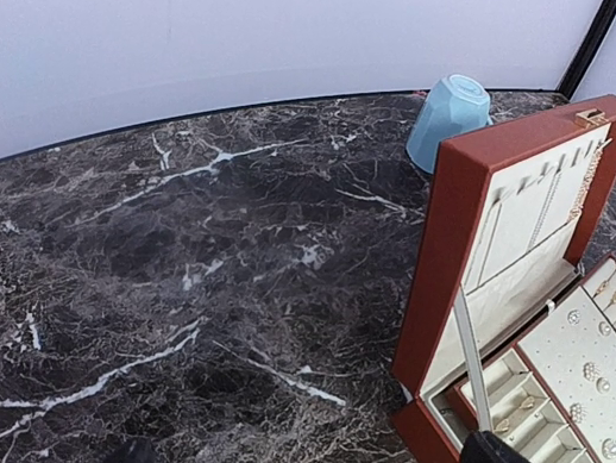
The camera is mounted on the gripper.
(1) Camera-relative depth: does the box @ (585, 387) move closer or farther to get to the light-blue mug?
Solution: farther
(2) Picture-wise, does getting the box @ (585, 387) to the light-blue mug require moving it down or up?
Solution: up
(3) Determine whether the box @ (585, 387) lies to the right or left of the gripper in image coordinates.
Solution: right
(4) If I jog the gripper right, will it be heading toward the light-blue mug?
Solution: yes
